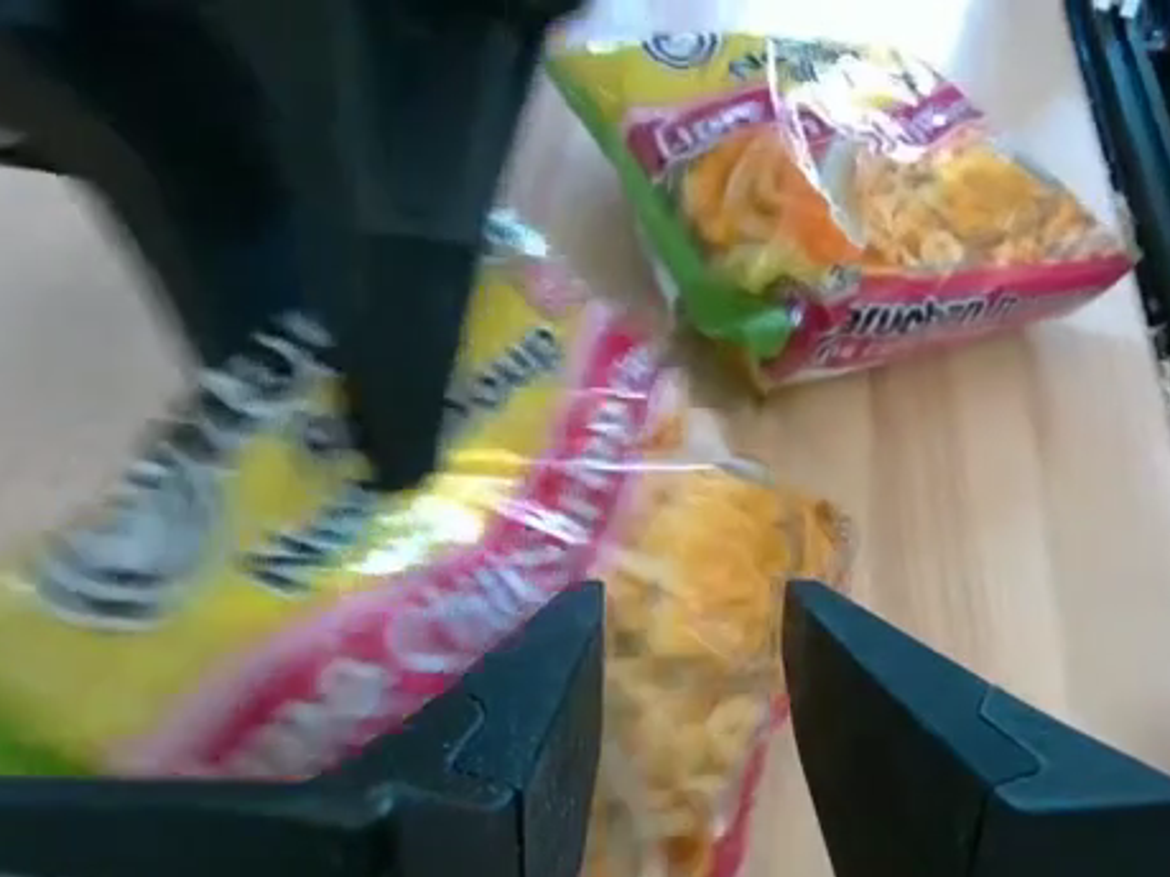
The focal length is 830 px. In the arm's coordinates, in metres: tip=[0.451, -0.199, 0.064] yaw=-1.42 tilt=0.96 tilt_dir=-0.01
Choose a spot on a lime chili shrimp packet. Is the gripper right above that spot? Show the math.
Lime chili shrimp packet: pixel (230, 625)
Where the gripper would land: (594, 750)
Gap right in the image ≈ -0.056 m
Gap up in the image ≈ -0.006 m (measured in the arm's xy plane; from this camera angle, the point appears above the landing spot)
Image right, in the arm's axes = (cos(yaw), sin(yaw)) = (cos(-1.42), sin(-1.42)) = (0.150, -0.989)
Image up, in the arm's axes = (-sin(yaw), cos(yaw)) = (0.989, 0.150)
Move = gap right × image right + gap up × image up = -0.056 × (0.150, -0.989) + (-0.006) × (0.989, 0.150) = (-0.014, 0.054) m
New position = tip + move = (0.451, -0.199) + (-0.014, 0.054) = (0.437, -0.145) m
Distance to move = √((-0.014)² + 0.054²) = 0.056 m
Lined up (within 0.02 m)? 0.056 ≥ 0.02, so no
